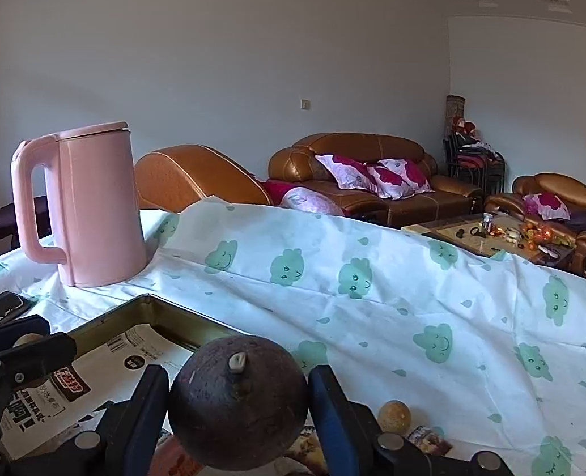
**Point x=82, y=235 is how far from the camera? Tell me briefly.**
Maybe 389mm.

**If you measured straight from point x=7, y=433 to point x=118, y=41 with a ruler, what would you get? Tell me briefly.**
Close to 2505mm.

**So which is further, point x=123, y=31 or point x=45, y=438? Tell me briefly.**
Point x=123, y=31 sits farther back.

